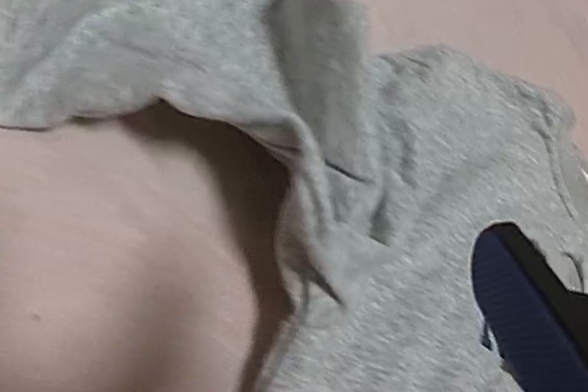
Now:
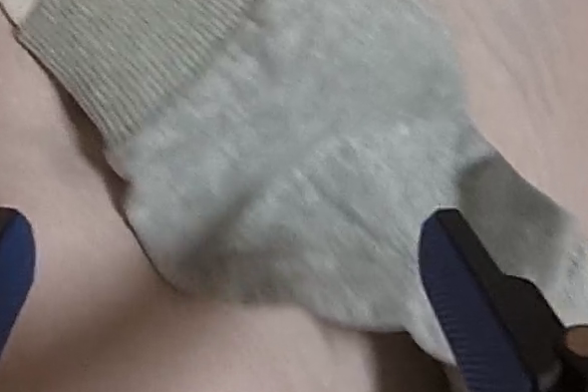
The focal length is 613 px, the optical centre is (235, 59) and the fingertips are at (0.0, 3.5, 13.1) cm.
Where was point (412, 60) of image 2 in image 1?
out of view
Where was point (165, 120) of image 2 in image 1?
out of view
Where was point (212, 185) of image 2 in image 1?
out of view
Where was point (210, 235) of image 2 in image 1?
[13, 80]
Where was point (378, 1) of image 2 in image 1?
out of view
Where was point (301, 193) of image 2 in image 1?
[93, 44]
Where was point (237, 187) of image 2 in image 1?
[23, 40]
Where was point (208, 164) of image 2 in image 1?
out of view
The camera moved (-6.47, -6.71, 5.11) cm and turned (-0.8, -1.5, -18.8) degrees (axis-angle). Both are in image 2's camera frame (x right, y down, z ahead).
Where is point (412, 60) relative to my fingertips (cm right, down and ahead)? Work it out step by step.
In image 1: out of view, so can't triangulate
Estimated depth ≈ 19.2 cm
Right of the camera ≈ 5.7 cm
Down from the camera ≈ 0.0 cm
From the fingertips = (right, down, depth) - fingertips = (5.7, 0.0, 19.2) - (0.0, 3.5, 13.1) = (5.7, -3.5, 6.1) cm
Is that point where the fingertips would close? no
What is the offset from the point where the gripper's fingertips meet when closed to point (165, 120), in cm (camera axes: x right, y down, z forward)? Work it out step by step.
In image 1: out of view, so can't triangulate
Estimated depth ≈ 14.3 cm
Right of the camera = (x - centre x) · depth / focal length = (165 - 235) · 14.3 / 613 = -1.6 cm
Down from the camera = (y - centre y) · depth / focal length = (120 - 59) · 14.3 / 613 = 1.4 cm
From the fingertips = (right, down, depth) - fingertips = (-1.6, 1.4, 14.3) - (0.0, 3.5, 13.1) = (-1.6, -2.1, 1.2) cm
Is that point where the fingertips would close? no
